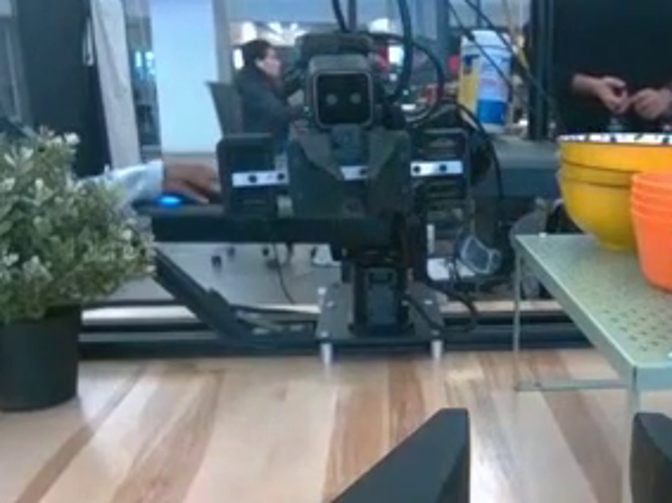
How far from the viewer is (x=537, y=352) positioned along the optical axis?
2.435 ft

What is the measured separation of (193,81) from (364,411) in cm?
368.3

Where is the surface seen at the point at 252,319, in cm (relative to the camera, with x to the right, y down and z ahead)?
(-8.1, 7.1, 81.3)

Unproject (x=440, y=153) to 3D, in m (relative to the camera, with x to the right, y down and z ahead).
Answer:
(0.082, -0.076, 0.599)

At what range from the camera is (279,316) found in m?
0.84

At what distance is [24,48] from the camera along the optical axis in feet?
13.13

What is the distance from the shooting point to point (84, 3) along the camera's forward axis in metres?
4.15

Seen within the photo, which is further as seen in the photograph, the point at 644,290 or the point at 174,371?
the point at 174,371

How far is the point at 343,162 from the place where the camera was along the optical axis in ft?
1.95

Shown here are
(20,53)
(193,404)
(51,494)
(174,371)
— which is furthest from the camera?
(20,53)

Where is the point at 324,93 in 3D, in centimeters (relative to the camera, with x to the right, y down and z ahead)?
(-0.6, -11.7, 59.7)

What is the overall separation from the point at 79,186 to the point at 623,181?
40.6cm

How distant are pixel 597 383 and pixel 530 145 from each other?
3.112 feet

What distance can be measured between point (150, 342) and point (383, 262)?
0.24m

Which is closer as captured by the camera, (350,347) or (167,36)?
(350,347)

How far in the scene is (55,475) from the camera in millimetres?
549

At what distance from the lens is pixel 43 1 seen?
4.08 meters

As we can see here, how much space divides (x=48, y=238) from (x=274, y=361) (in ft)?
0.77

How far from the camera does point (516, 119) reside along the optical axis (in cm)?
175.9

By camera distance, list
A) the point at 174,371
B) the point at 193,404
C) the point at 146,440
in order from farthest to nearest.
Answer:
the point at 174,371 > the point at 193,404 > the point at 146,440

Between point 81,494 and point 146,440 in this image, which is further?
point 146,440

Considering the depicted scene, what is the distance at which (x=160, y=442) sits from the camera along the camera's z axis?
59.3 cm

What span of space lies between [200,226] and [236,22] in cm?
289.1
